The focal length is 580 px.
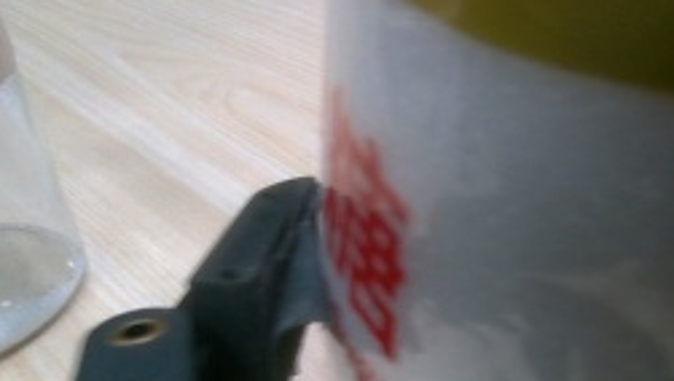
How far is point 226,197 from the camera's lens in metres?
0.247

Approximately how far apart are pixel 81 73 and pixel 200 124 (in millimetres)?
102

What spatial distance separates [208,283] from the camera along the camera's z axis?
7.4 centimetres

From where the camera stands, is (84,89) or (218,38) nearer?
(84,89)

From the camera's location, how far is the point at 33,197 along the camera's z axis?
182 mm

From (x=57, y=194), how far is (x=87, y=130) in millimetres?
110

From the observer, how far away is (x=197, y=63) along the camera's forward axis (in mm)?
355

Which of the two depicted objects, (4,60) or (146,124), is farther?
(146,124)

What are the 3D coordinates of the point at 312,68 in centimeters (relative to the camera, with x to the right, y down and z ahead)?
(-1.3, -7.1, 34.0)

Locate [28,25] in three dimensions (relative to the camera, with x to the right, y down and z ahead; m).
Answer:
(-0.203, -0.110, 0.414)

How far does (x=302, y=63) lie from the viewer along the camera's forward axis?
34.8cm

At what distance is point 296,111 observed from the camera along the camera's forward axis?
0.985 ft

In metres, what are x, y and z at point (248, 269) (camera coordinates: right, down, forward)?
(-0.011, 0.010, 0.077)

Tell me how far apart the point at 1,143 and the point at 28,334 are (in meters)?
0.060

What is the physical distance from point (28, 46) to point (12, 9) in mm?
76

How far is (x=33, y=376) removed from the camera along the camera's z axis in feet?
0.599

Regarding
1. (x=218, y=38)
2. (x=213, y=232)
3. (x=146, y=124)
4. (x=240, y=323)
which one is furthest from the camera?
(x=218, y=38)

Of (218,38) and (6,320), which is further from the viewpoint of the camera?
(218,38)

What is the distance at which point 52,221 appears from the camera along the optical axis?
0.191 m

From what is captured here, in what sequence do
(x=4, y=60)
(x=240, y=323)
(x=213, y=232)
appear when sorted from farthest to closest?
(x=213, y=232) → (x=4, y=60) → (x=240, y=323)

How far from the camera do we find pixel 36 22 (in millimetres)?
416

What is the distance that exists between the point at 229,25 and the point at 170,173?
16.9 centimetres

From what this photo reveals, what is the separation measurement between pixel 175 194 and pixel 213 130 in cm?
5.1
